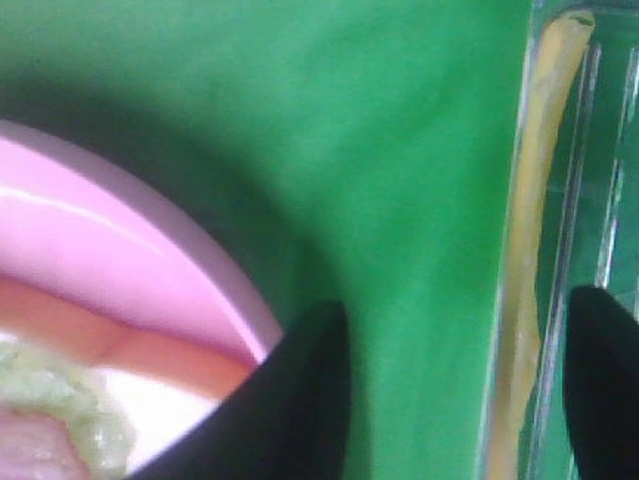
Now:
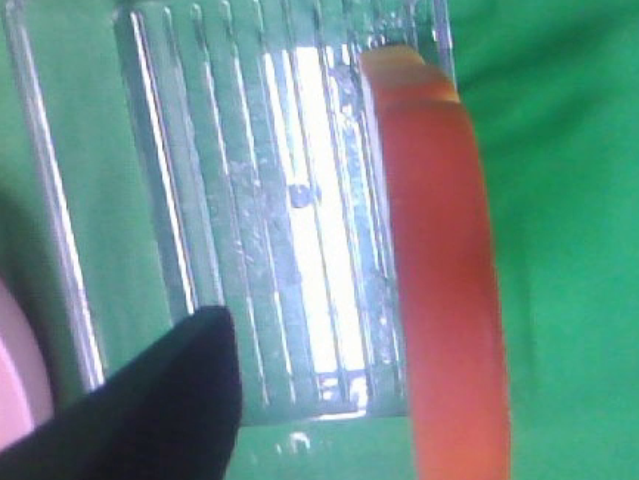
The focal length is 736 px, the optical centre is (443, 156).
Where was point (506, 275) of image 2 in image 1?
out of view
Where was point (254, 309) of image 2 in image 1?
hidden
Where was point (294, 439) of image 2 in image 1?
out of view
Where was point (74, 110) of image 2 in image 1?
[456, 152]
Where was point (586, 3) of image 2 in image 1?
out of view
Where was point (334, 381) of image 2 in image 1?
out of view
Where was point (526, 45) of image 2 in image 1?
out of view
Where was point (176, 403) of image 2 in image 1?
on the gripper
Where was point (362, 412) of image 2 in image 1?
out of view
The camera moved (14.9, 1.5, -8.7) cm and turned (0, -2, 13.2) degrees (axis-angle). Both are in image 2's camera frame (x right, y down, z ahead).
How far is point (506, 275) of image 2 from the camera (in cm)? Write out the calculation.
Match in image 1: out of view, so can't triangulate
Depth ≈ 28.2 cm
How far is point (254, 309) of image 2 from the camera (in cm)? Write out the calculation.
Match in image 1: hidden, so can't triangulate
Depth ≈ 29.1 cm
